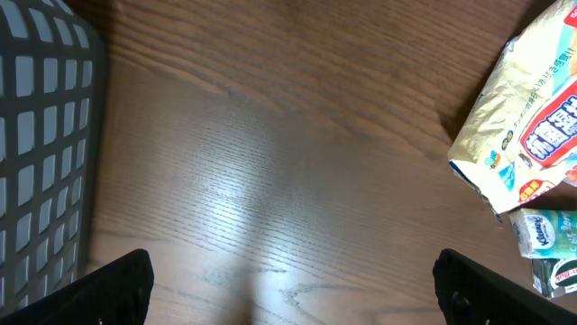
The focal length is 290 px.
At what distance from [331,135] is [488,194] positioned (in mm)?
165

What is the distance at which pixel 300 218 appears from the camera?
0.34 metres

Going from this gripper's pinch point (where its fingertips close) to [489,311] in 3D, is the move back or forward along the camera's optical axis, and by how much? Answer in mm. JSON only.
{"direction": "back", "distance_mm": 28}

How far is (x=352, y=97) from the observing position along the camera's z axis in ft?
0.98

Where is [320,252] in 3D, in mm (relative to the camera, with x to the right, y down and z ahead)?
(36, 107, 351)

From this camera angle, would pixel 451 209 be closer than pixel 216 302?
Yes

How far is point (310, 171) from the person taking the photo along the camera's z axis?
0.32 metres

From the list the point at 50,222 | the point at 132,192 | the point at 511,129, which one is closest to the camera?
the point at 50,222

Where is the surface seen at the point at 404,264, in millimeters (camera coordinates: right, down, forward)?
(140, 124, 360)

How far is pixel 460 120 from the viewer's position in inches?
12.14

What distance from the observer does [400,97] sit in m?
0.30

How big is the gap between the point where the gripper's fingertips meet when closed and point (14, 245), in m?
0.21

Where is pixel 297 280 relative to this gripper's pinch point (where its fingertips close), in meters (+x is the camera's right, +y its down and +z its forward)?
(0.010, 0.111, 0.267)

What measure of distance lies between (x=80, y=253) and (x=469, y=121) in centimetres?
42.1

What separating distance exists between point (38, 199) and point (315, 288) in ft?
0.97

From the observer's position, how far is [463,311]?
78mm

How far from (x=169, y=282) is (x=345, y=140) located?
27.2cm

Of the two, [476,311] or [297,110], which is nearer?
[476,311]

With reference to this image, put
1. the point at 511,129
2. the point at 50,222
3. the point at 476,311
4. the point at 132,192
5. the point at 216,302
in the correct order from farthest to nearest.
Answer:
the point at 216,302 → the point at 132,192 → the point at 511,129 → the point at 50,222 → the point at 476,311

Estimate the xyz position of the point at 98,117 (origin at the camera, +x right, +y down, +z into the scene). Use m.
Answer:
(-0.187, -0.044, 0.283)

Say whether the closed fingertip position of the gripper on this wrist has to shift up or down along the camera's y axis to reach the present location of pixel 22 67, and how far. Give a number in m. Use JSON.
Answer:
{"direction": "up", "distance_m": 0.088}

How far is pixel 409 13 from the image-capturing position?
0.28 metres

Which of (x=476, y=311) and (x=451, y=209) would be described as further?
(x=451, y=209)

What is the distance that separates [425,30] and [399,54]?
32 mm

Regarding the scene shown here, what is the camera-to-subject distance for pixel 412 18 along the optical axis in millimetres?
277

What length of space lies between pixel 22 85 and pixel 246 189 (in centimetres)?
20.3

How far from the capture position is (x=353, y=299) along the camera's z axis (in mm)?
374
